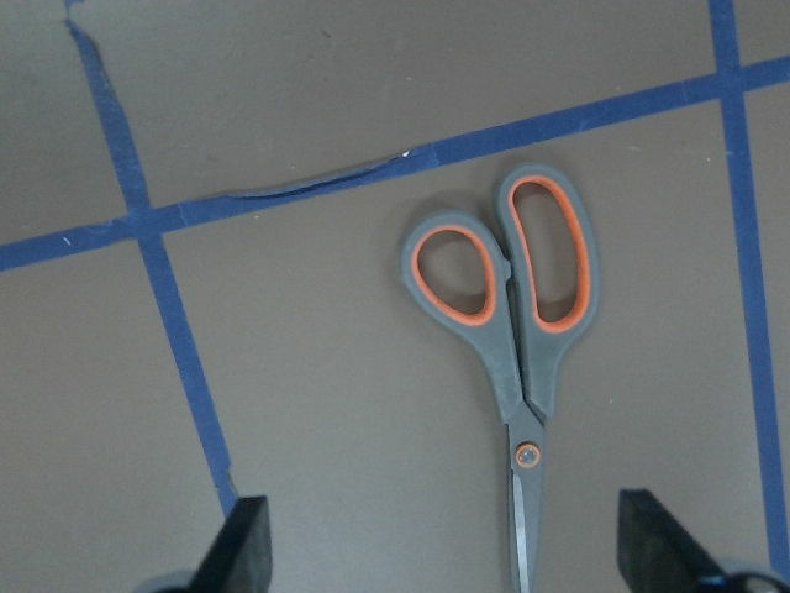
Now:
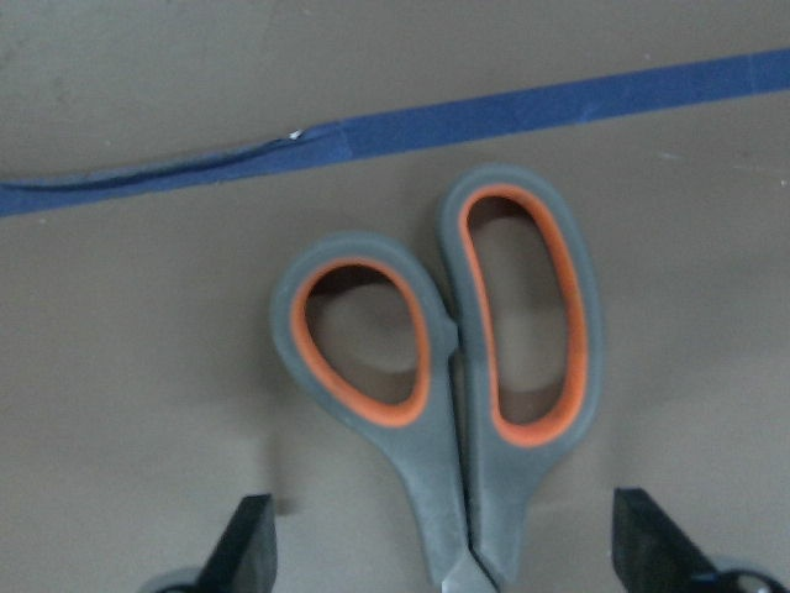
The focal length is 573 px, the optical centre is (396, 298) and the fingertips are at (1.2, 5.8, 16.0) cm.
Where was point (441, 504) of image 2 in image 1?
[506, 371]
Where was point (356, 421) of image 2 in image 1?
[451, 325]
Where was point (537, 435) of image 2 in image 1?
[563, 326]
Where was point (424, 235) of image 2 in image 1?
[486, 209]
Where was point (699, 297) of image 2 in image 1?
[657, 234]
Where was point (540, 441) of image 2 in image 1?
[564, 329]
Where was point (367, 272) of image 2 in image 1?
[454, 234]
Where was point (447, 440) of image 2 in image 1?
[507, 332]
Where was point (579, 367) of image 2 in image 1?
[585, 283]
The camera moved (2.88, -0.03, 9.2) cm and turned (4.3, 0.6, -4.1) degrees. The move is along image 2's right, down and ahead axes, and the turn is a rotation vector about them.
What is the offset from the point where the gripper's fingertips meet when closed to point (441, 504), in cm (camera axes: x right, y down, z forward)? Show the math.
Match in image 1: (506, 371)
Lens distortion: small
With the camera's turn undone = (506, 371) rotated by (-4.3, -0.6, 4.1) degrees = (494, 423)
Shift in y = 423 − 504 = -81 px
Pixels from centre = 423 − 298 = 125 px
Depth = (focal length × move down − pixels from centre × move ahead) ÷ shift = (573 × (-0.03) − 125 × 9.2) ÷ (-81) = (-17.19 − 1150) ÷ (-81) = -1167.19 ÷ (-81) = 14.4 cm
Right of the camera = (x − centre x) × depth ÷ focal length = (441 − 396) × 14.4 ÷ 573 = 1.1 cm
Down from the camera = (y − centre y) × depth ÷ focal length = (504 − 298) × 14.4 ÷ 573 = 5.2 cm
Offset = (right, down, depth) − fingertips = (1.1, 5.2, 14.4) − (1.2, 5.8, 16.0) = (-0.1, -0.6, -1.6) cm
Would the fingertips close on that exact spot? yes
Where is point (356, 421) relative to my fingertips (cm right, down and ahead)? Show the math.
Match in image 1: (451, 325)
Lens distortion: small
With the camera's turn undone = (451, 325) rotated by (-4.3, -0.6, 4.1) degrees = (442, 372)
Shift in x = 442 − 356 = 86 px
Pixels from centre = 442 − 396 = 46 px
Depth = (focal length × move right − pixels from centre × move ahead) ÷ shift = (573 × 2.88 − 46 × 9.2) ÷ 86 = (1650.24 − 423.2) ÷ 86 = 1227.04 ÷ 86 = 14.3 cm
Right of the camera = (x − centre x) × depth ÷ focal length = (356 − 396) × 14.3 ÷ 573 = -1.0 cm
Down from the camera = (y − centre y) × depth ÷ focal length = (421 − 298) × 14.3 ÷ 573 = 3.1 cm
Offset = (right, down, depth) − fingertips = (-1.0, 3.1, 14.3) − (1.2, 5.8, 16.0) = (-2.2, -2.7, -1.7) cm
Would the fingertips close on that exact spot? no
